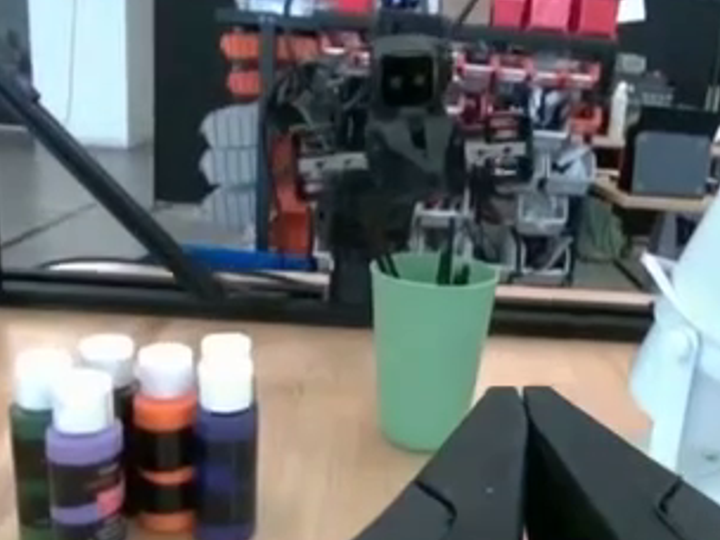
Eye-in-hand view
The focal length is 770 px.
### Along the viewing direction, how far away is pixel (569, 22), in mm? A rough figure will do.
2177 millimeters.

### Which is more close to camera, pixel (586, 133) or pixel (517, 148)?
Pixel (517, 148).

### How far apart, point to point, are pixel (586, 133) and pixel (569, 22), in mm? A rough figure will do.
327 millimeters.

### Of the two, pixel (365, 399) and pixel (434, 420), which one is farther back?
Pixel (365, 399).

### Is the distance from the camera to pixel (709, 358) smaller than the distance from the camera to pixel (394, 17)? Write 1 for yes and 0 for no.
1

